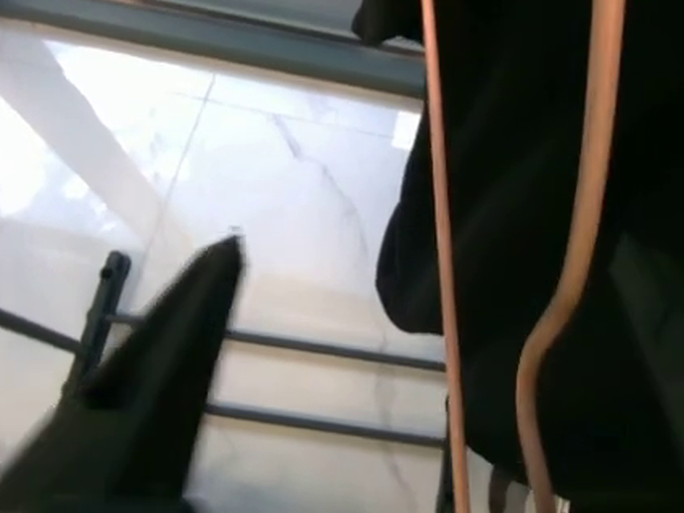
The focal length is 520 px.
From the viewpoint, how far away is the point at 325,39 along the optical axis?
117.7 cm

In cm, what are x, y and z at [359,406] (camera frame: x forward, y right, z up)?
(101.8, 3.8, -29.3)

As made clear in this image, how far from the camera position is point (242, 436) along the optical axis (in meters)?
1.004

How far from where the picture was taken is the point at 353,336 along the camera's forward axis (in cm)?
105.5

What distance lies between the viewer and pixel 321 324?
3.493 feet

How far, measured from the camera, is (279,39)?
3.937 ft

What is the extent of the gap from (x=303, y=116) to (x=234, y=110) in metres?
0.158

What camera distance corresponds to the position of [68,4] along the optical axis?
49.00 inches

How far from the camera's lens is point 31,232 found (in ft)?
3.704

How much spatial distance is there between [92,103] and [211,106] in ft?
0.874

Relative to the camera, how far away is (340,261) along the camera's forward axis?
1.104 m

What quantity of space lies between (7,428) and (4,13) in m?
0.936

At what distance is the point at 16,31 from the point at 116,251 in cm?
63.1

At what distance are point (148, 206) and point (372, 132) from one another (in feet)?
1.688

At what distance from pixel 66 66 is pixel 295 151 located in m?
0.574

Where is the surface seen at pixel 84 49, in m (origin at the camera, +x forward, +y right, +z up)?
(1.272, -0.599, 0.486)

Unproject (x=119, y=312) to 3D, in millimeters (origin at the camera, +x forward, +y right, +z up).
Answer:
(1078, -441, -113)

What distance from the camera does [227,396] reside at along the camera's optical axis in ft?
3.366
